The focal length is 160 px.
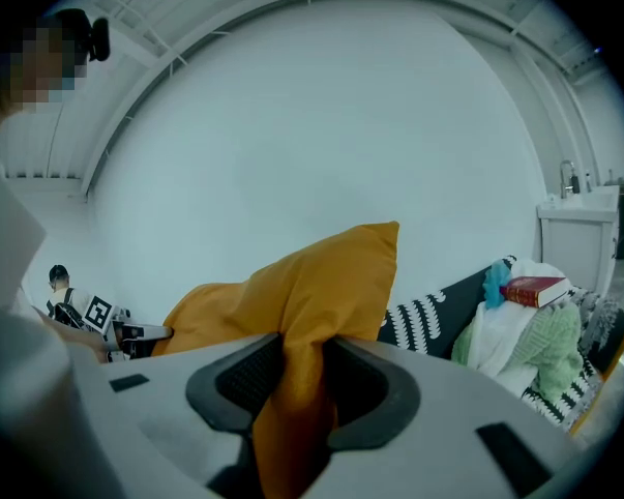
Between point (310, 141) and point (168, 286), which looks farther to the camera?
point (168, 286)

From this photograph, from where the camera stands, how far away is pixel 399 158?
525 millimetres

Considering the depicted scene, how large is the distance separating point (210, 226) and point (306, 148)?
0.55m

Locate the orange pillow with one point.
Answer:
(317, 286)

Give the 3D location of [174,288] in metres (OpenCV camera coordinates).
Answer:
(-0.808, 0.224, 0.721)

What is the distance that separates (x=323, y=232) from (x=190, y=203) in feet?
2.23

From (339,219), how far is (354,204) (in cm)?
8.1

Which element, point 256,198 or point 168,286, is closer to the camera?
point 256,198

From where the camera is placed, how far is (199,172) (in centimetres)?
63.2

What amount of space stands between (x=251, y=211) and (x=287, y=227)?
169 mm

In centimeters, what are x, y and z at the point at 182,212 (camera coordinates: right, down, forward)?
(-67.6, -19.8, 66.8)

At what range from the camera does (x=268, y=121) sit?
0.57 m

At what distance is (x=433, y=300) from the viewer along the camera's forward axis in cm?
51.0

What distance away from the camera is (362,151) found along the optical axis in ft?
1.77

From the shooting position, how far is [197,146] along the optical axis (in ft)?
2.02

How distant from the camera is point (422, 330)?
485 millimetres

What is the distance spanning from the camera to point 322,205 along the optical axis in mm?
585
